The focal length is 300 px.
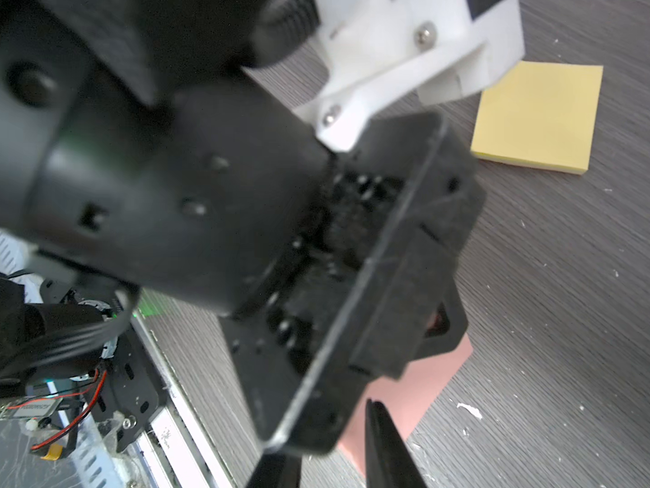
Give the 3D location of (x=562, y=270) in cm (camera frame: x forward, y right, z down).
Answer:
(19.8, 16.1, 1.7)

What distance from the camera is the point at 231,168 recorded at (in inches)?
2.45

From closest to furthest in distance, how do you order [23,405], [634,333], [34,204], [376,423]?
[34,204], [376,423], [634,333], [23,405]

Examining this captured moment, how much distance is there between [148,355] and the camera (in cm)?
30.0

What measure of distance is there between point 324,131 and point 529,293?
0.650 feet

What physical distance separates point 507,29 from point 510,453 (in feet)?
0.73

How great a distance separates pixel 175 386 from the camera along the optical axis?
0.924ft

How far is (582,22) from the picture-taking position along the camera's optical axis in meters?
0.22

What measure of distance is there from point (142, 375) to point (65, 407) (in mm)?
84

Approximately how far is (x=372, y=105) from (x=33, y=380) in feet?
1.11

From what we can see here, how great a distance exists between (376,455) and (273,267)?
49mm

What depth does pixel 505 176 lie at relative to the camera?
0.722 ft

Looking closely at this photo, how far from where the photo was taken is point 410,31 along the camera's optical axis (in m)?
0.09

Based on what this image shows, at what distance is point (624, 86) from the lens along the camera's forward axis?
0.20 meters

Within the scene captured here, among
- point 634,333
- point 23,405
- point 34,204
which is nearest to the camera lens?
point 34,204

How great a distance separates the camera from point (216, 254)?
0.06 metres

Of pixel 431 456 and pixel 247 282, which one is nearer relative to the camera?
pixel 247 282

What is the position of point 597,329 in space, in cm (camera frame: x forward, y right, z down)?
(18.6, 17.5, 5.1)

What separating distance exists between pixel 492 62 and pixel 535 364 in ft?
0.60

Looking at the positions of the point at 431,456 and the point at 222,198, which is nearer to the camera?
the point at 222,198

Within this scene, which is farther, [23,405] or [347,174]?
[23,405]

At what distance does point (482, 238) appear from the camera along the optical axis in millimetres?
218

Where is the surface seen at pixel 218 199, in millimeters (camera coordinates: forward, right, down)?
(62, -21, -8)
